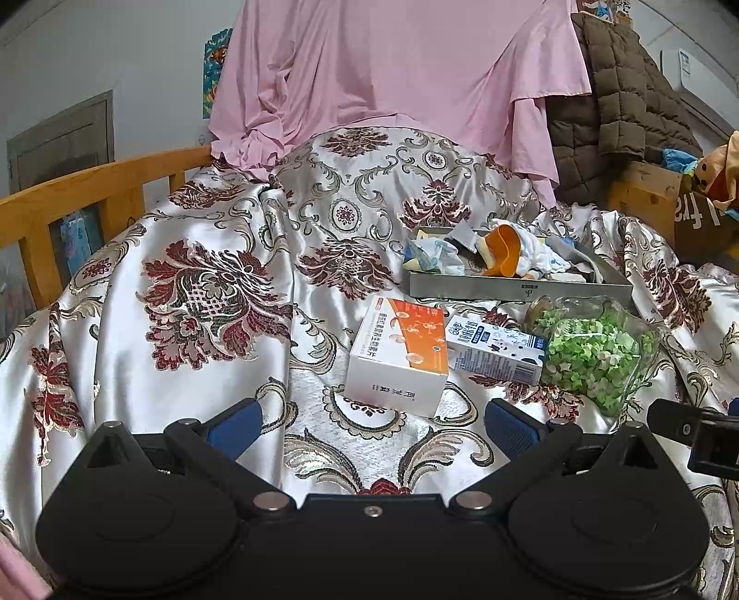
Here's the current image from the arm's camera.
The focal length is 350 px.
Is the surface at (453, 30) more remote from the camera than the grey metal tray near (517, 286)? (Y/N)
Y.

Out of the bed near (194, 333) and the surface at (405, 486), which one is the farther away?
bed near (194, 333)

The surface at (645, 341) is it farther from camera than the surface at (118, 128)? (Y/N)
N.

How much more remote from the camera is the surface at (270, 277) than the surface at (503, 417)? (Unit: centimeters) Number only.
25.2

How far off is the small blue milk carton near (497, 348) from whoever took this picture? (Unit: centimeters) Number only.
33.6

